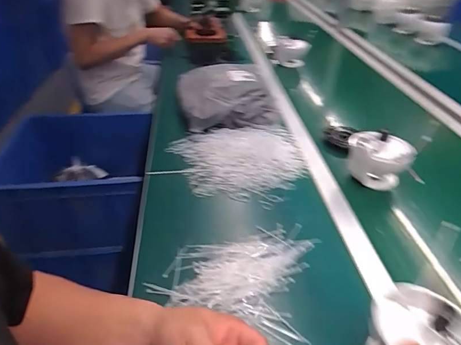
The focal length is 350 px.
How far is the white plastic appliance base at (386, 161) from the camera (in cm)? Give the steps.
Endpoints: (346, 159), (415, 159)
True size ~ 14.3 cm
Size in pixels = 415 - 346 = 69 px
Depth = focal length * true size / size in pixels = 350 * 14.3 / 69 = 72.5 cm
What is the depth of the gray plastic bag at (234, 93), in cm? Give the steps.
Endpoints: (177, 100), (268, 91)
True size ~ 25.6 cm
Size in pixels = sqrt((268 - 177)**2 + (100 - 91)**2) = 91 px
Depth = focal length * true size / size in pixels = 350 * 25.6 / 91 = 98.5 cm
